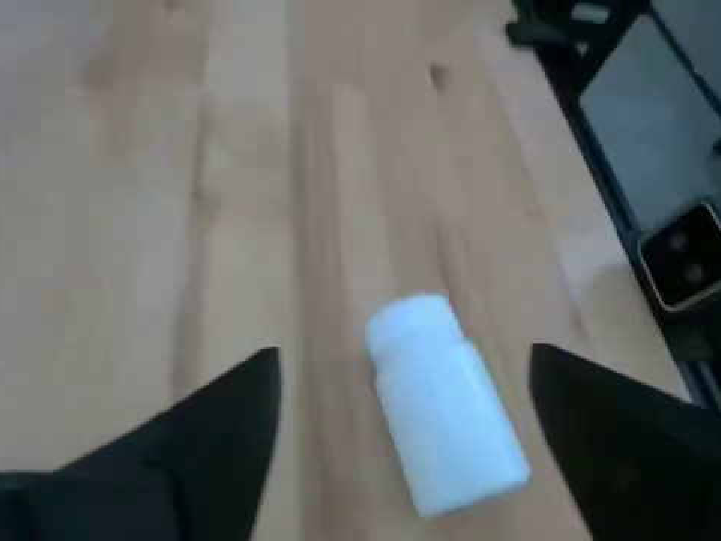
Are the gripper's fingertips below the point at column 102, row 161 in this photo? Yes.
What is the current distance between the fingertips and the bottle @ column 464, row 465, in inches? Close to 2.6 inches.
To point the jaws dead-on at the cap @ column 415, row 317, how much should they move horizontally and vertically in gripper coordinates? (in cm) The gripper should go 1.2 centimetres right and 2.3 centimetres down.
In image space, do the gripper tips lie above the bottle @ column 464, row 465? Yes.
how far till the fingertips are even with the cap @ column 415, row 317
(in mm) Roughly 73 millimetres.
